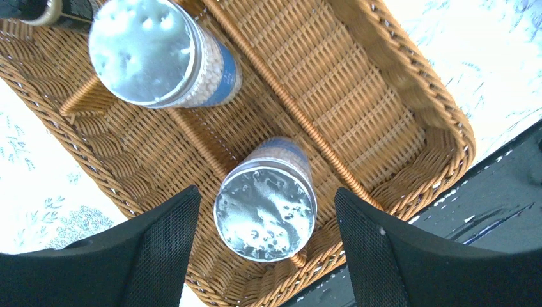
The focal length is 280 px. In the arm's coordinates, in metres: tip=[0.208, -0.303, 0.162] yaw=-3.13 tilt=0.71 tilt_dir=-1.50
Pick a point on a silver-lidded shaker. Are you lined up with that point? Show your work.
Silver-lidded shaker: pixel (266, 207)
Spot straight below the gripper: (268, 190)
Error right in the picture: about -0.001 m
Error up in the picture: about -0.008 m
Picture right, in the arm's axes = (cos(yaw), sin(yaw)) = (cos(-3.13), sin(-3.13)) = (-1.000, -0.012)
Picture up, in the arm's axes = (-sin(yaw), cos(yaw)) = (0.012, -1.000)
Move = error right * picture right + error up * picture up = -0.001 * (-1.000, -0.012) + (-0.008) * (0.012, -1.000) = (0.001, 0.008) m
Goal = tip + move = (0.208, -0.303) + (0.001, 0.008) = (0.209, -0.295) m
Distance to move = sqrt(0.001^2 + 0.008^2) = 0.008 m
Lined up (within 0.02 m)? 0.008 < 0.02, so yes
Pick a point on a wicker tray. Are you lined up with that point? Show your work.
Wicker tray: pixel (343, 91)
Spot straight below the gripper: (268, 190)
Error right in the picture: about 0.067 m
Error up in the picture: about 0.063 m
Picture right, in the arm's axes = (cos(yaw), sin(yaw)) = (cos(-3.13), sin(-3.13)) = (-1.000, -0.012)
Picture up, in the arm's axes = (-sin(yaw), cos(yaw)) = (0.012, -1.000)
Move = error right * picture right + error up * picture up = 0.067 * (-1.000, -0.012) + 0.063 * (0.012, -1.000) = (-0.066, -0.064) m
Goal = tip + move = (0.208, -0.303) + (-0.066, -0.064) = (0.142, -0.367) m
Distance to move = sqrt((-0.066)^2 + (-0.064)^2) = 0.092 m
Lined up (within 0.02 m)? 0.092 >= 0.02, so no
